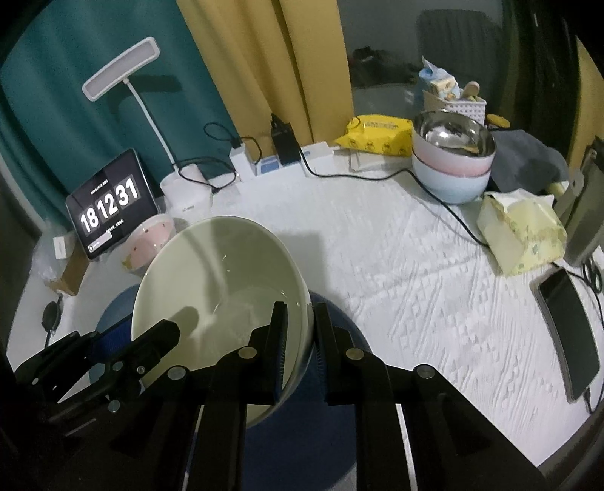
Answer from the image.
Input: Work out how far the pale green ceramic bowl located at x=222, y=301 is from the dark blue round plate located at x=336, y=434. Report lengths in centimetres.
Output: Approximately 15.2 centimetres
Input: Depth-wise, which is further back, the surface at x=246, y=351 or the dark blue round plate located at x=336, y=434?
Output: The dark blue round plate located at x=336, y=434
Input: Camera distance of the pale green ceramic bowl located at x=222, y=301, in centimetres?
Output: Approximately 16.9 centimetres
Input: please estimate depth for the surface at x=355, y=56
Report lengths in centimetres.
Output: Approximately 45.9 centimetres
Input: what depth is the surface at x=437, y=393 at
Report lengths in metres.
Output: Approximately 0.054 metres
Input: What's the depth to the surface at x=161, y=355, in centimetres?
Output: Approximately 10.6 centimetres
